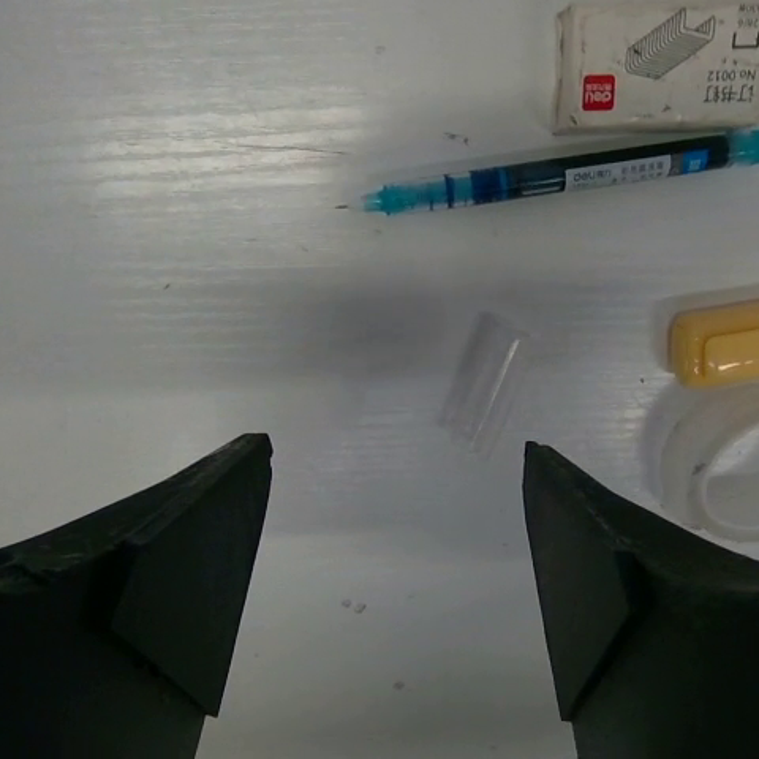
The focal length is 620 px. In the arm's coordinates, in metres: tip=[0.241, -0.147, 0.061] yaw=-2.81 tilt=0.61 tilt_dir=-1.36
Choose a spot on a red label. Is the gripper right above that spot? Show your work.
Red label: at (601, 86)
Spot straight below the gripper: (385, 394)
Gap right in the picture ≈ 0.055 m
Gap up in the picture ≈ 0.088 m
Picture right, in the arm's axes = (cos(yaw), sin(yaw)) = (cos(-2.81), sin(-2.81)) = (-0.946, -0.326)
Picture up, in the arm's axes = (-sin(yaw), cos(yaw)) = (0.326, -0.946)
Move = gap right * picture right + gap up * picture up = 0.055 * (-0.946, -0.326) + 0.088 * (0.326, -0.946) = (-0.023, -0.101) m
Goal = tip + move = (0.241, -0.147) + (-0.023, -0.101) = (0.218, -0.248) m
Distance to move = sqrt((-0.023)^2 + (-0.101)^2) = 0.104 m
Lined up (within 0.02 m)? 0.104 >= 0.02, so no
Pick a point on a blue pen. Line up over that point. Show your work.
Blue pen: at (736, 149)
Spot straight below the gripper: (385, 394)
Gap right in the picture ≈ 0.098 m
Gap up in the picture ≈ 0.074 m
Picture right, in the arm's axes = (cos(yaw), sin(yaw)) = (cos(-2.81), sin(-2.81)) = (-0.946, -0.326)
Picture up, in the arm's axes = (-sin(yaw), cos(yaw)) = (0.326, -0.946)
Move = gap right * picture right + gap up * picture up = 0.098 * (-0.946, -0.326) + 0.074 * (0.326, -0.946) = (-0.069, -0.102) m
Goal = tip + move = (0.241, -0.147) + (-0.069, -0.102) = (0.172, -0.249) m
Distance to move = sqrt((-0.069)^2 + (-0.102)^2) = 0.123 m
Lined up before the move (within 0.02 m)? 0.123 >= 0.02, so no
